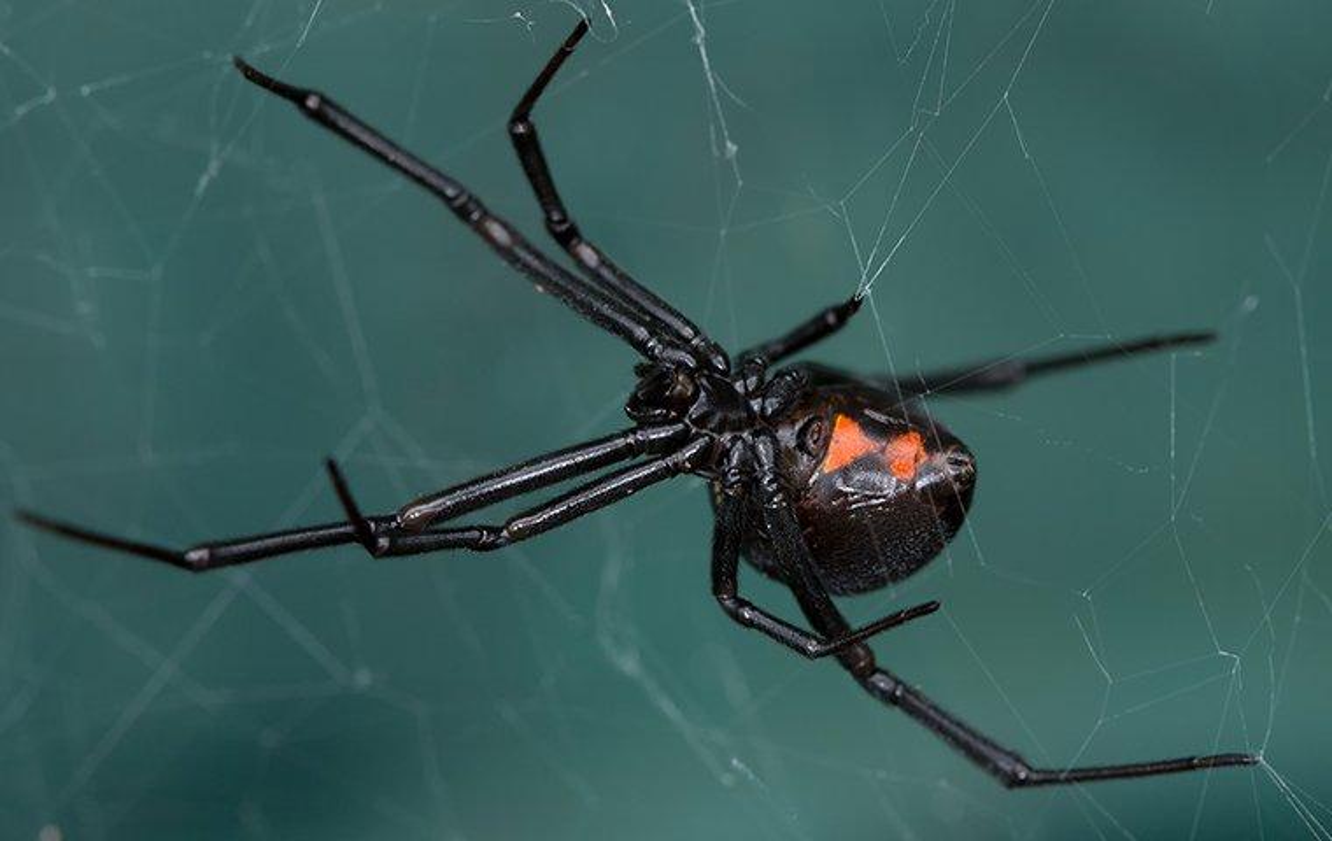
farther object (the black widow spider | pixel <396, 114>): Pixel <396, 114>.
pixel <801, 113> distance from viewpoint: 95mm.
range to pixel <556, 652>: 95mm.
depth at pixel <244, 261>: 95mm.
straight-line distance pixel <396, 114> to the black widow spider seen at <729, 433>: 31mm.
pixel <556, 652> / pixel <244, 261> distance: 22mm.
